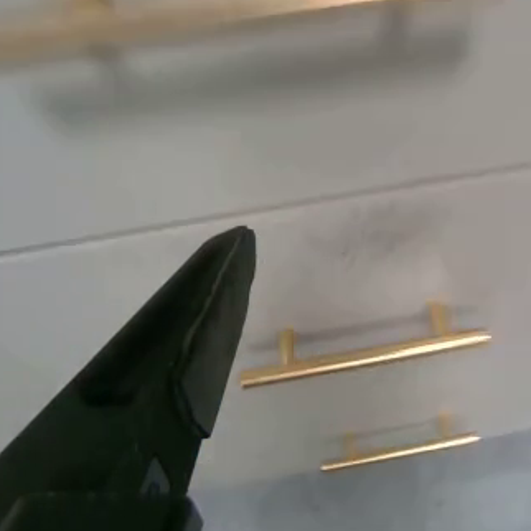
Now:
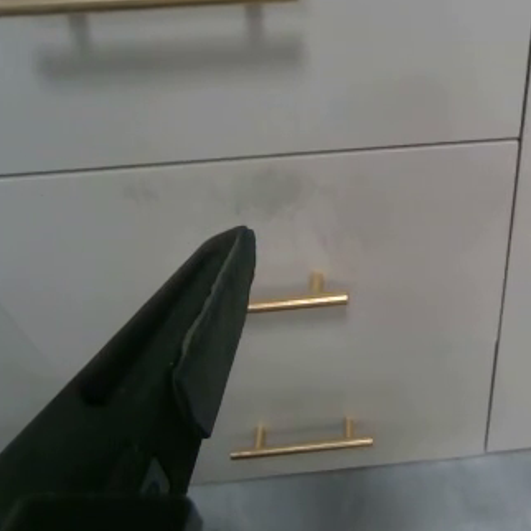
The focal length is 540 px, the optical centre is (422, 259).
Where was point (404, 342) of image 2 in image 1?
[529, 353]
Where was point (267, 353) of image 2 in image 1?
[378, 383]
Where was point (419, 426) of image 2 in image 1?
[521, 412]
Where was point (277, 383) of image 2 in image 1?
[383, 404]
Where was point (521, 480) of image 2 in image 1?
out of view
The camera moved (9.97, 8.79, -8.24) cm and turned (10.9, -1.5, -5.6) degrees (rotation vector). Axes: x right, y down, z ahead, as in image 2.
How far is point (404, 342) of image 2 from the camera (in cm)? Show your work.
In image 1: (529, 353)
Lens distortion: small
With the camera's turn undone = (529, 353) rotated by (-10.9, 1.5, 5.6) degrees = (535, 476)
Disparity in y = 476 - 342 = 134 px
Pixels from centre = 476 - 259 = 217 px
Depth = (focal length * move down - pixels from centre * move ahead) / disparity = (540 * 8.79 - 217 * (-8.24)) / 134 = (4746.6 - (-1788.08)) / 134 = 6534.68 / 134 = 48.8 cm
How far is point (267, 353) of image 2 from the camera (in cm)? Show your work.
In image 1: (378, 383)
Lens distortion: small
With the camera's turn undone = (378, 383) rotated by (-10.9, 1.5, 5.6) degrees = (372, 492)
Disparity in y = 492 - 353 = 139 px
Pixels from centre = 492 - 259 = 233 px
Depth = (focal length * move down - pixels from centre * move ahead) / disparity = (540 * 8.79 - 233 * (-8.24)) / 139 = (4746.6 - (-1919.92)) / 139 = 6666.52 / 139 = 48.0 cm
